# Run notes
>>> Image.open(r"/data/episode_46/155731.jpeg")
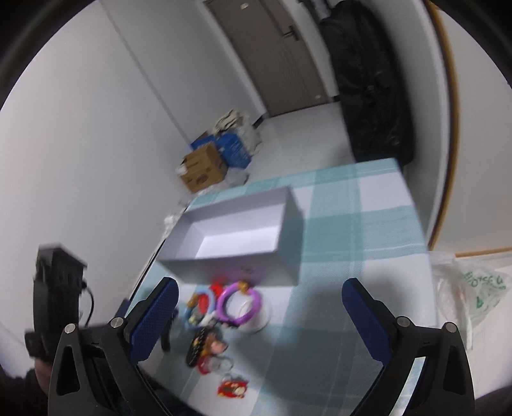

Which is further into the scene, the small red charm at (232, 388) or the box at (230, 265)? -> the box
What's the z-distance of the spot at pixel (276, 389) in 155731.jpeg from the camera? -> 12.6 cm
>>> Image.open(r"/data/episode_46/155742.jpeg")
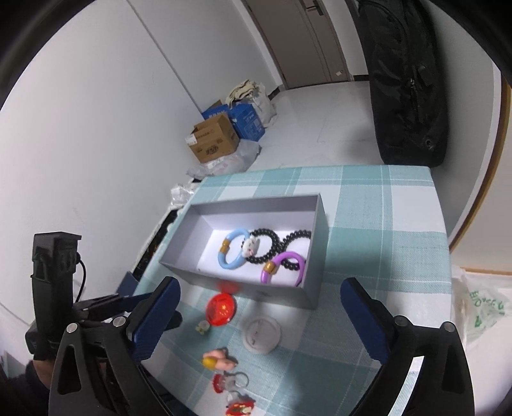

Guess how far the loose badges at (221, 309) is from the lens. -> 20.9 cm
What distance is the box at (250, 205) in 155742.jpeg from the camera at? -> 23.0 cm
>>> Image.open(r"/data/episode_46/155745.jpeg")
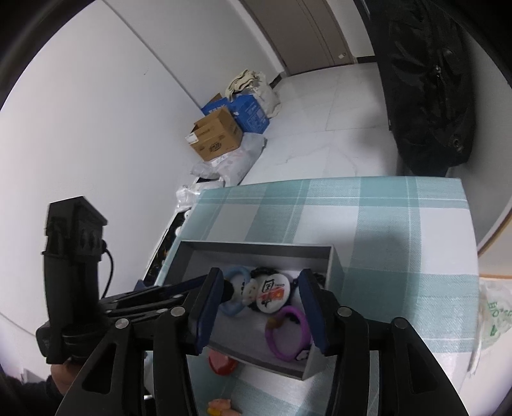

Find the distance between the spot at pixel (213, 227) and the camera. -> 31.1 cm
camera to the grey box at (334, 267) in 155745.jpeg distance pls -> 13.4 cm
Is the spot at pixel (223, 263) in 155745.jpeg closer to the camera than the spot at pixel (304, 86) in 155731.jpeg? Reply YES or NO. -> YES
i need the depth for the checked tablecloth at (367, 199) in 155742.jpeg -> 22.9 cm
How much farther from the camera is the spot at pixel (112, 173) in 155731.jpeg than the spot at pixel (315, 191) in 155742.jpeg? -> 58.1 cm
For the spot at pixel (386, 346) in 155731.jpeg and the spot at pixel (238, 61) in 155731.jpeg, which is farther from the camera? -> the spot at pixel (238, 61) in 155731.jpeg
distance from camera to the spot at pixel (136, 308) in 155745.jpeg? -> 10.7 cm
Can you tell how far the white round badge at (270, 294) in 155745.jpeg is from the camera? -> 18.3 cm
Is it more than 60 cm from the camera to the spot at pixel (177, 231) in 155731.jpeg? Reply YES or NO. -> NO
